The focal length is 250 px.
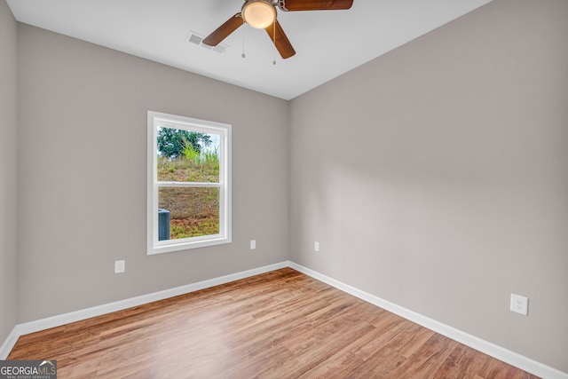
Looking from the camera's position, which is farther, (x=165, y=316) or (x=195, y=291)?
(x=195, y=291)

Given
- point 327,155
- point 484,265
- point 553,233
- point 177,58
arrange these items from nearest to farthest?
point 553,233 → point 484,265 → point 177,58 → point 327,155

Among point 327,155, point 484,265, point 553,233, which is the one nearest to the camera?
point 553,233

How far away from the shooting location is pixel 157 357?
1865 mm

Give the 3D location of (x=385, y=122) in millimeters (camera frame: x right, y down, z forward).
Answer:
(1070, -710, 2645)

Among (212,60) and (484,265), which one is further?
(212,60)

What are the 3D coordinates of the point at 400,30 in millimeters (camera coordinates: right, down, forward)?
(1046, -1424, 2252)

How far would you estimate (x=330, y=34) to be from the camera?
2305 mm

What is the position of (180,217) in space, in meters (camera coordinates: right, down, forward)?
(-1.26, 0.34, 3.06)

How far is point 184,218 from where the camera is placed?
3086 mm

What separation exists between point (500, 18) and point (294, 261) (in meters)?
3.43

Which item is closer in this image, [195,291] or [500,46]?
[500,46]

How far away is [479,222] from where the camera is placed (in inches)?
77.9

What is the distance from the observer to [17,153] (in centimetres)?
212

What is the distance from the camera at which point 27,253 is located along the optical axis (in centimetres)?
216

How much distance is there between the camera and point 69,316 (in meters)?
2.32

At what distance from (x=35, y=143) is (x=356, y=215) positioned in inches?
125

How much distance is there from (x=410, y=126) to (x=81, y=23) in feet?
10.2

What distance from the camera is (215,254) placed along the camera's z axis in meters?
3.24

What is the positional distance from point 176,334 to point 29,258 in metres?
1.43

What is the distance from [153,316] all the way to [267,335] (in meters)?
1.17

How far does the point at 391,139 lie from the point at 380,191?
1.79ft

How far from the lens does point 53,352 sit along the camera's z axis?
1.90 m
